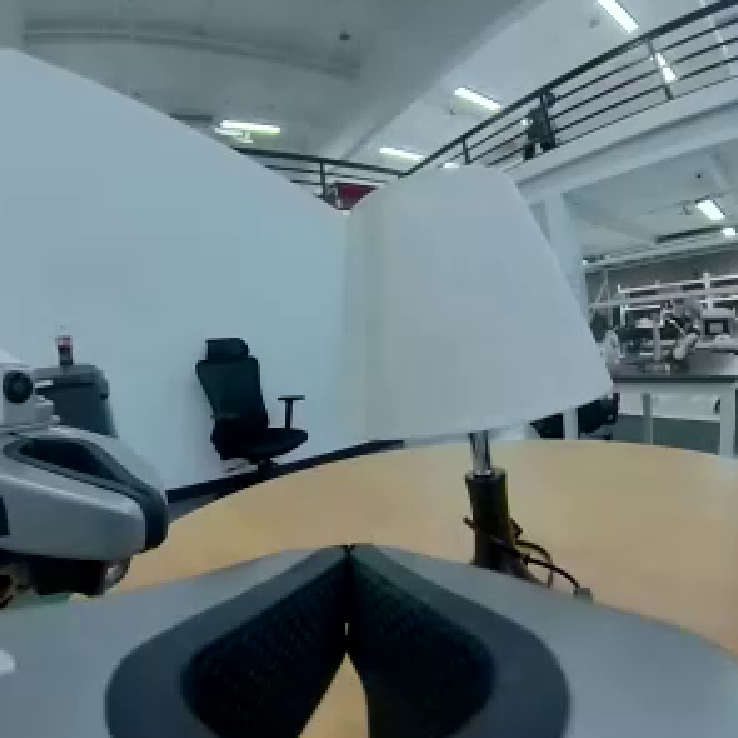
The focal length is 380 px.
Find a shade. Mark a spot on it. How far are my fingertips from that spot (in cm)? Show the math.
Where the fingertips would meet: pixel (330, 541), depth: about 10.7 cm
Shade: pixel (469, 311), depth: about 19.2 cm
Forward = object depth - fingertip depth = 19.2 - 10.7 = 8.5 cm
Right of the fingertips: about 6.7 cm
Down from the fingertips: about -8.0 cm
Straight-line distance = sqrt(forward^2 + right^2 + down^2) = sqrt(8.5^2 + 6.7^2 + (-8.0)^2) = 13.5 cm
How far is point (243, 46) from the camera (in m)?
4.25
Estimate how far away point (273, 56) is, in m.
4.51
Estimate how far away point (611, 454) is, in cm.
60.4
